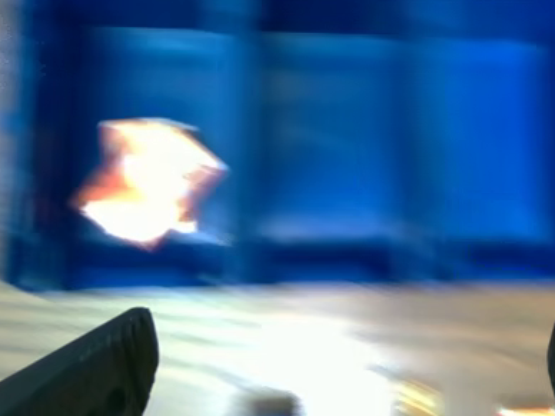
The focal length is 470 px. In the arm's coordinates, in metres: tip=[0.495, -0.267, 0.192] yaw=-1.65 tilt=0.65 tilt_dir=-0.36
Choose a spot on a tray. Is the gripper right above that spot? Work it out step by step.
Tray: pixel (323, 127)
Going straight down, the gripper lands at: (300, 278)
Gap right in the picture ≈ 0.013 m
Gap up in the picture ≈ 0.091 m
Picture right, in the arm's axes = (cos(yaw), sin(yaw)) = (cos(-1.65), sin(-1.65)) = (-0.079, -0.997)
Picture up, in the arm's axes = (-sin(yaw), cos(yaw)) = (0.997, -0.079)
Move = gap right * picture right + gap up * picture up = 0.013 * (-0.079, -0.997) + 0.091 * (0.997, -0.079) = (0.090, -0.020) m
Target = tip + move = (0.495, -0.267) + (0.090, -0.020) = (0.585, -0.287) m
Distance to move = sqrt(0.090^2 + (-0.020)^2) = 0.092 m
Lined up (within 0.02 m)? 0.092 >= 0.02, so no
